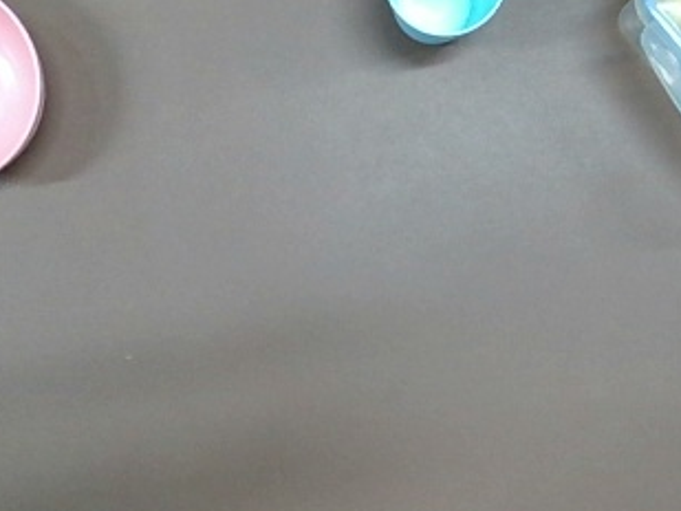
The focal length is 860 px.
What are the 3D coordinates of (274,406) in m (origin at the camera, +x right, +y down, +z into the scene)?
(-0.048, 0.110, 0.618)

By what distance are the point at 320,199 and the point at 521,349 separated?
7.10 inches

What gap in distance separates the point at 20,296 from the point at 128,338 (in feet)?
0.270

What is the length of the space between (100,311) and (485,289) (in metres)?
0.277

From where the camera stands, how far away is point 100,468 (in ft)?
2.046

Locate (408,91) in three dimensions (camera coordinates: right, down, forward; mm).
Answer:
(48, -115, 604)

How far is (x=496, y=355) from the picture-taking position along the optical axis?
61.3 cm

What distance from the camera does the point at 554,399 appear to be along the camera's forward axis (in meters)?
0.614

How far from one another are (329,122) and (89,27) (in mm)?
178

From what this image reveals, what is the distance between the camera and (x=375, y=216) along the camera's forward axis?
1.999ft

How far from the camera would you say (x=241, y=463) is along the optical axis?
2.036ft

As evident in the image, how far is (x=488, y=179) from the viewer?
606 mm

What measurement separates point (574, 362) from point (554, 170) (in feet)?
0.458

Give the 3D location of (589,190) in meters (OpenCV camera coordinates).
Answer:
(0.178, -0.046, 0.605)

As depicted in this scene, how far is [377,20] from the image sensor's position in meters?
0.601

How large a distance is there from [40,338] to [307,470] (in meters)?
0.215

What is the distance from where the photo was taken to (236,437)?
2.033ft

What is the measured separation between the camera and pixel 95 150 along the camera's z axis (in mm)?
611
